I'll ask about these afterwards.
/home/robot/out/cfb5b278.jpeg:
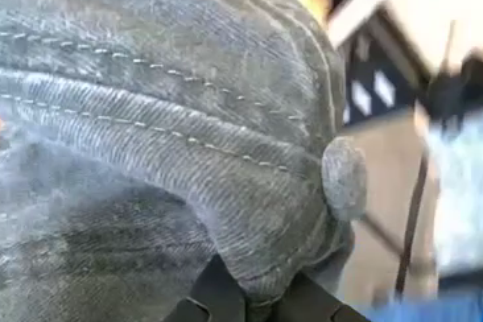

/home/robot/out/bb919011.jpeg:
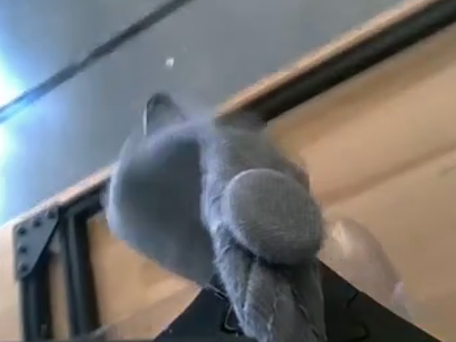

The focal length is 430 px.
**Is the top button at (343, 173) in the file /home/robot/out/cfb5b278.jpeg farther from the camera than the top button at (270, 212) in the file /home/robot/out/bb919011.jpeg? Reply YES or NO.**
YES

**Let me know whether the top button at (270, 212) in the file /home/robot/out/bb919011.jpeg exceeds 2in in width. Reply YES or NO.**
NO

